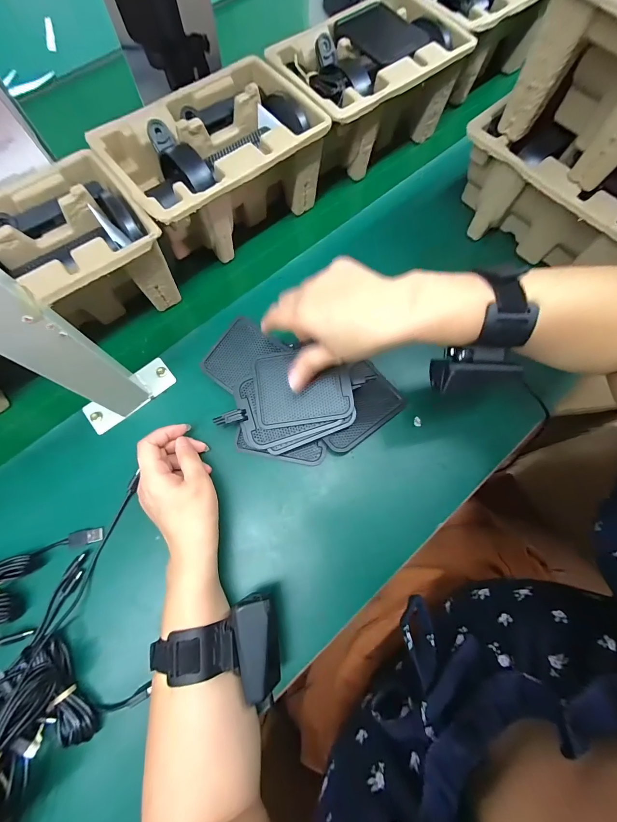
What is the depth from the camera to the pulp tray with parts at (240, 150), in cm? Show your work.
Opposite edges: (144, 209), (312, 101)
Actual size across the view ≈ 24.3 cm
Size in pixels = sqrt((312 - 144)^2 + (209 - 101)^2) = 200 px
Focal length ≈ 330 px
Distance = focal length * actual size / size in pixels = 330 * 24.3 / 200 = 40.1 cm
